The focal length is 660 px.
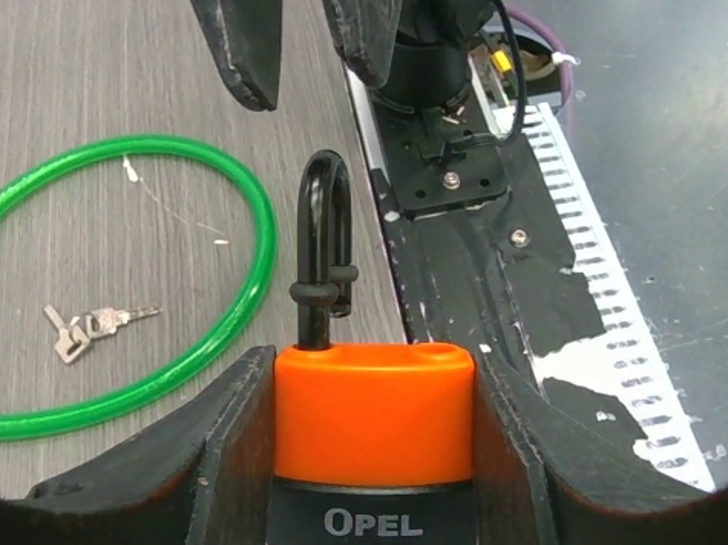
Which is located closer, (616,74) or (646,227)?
(646,227)

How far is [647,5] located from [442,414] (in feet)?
1.520

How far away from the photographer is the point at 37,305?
0.388 m

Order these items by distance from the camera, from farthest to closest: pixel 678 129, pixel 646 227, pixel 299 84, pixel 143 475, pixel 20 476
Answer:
pixel 299 84
pixel 678 129
pixel 646 227
pixel 20 476
pixel 143 475

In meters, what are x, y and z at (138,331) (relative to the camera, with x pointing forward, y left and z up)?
(0.376, 0.127, -0.033)

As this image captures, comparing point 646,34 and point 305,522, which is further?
point 646,34

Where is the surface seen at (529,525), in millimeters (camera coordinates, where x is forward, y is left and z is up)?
(80, -20, -31)

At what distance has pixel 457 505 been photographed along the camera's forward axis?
134 millimetres

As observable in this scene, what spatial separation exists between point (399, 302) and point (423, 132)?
0.378 ft

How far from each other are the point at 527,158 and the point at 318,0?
0.215m

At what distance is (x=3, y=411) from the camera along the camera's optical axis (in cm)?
35.7

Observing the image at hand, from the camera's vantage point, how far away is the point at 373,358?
0.133m

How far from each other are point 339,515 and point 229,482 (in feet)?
0.138

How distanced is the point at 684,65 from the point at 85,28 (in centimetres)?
43.8

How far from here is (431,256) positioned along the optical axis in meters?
0.390

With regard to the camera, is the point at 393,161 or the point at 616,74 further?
the point at 616,74

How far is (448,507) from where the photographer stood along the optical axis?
13.3 centimetres

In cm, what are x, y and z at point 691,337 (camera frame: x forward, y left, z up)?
(35.3, -17.8, -3.5)

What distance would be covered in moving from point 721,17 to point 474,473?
47.8cm

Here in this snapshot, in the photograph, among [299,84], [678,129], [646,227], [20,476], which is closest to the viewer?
[20,476]

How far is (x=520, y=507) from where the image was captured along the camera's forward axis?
0.086 metres

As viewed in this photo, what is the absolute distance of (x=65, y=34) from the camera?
0.506 m

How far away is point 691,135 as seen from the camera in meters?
0.423
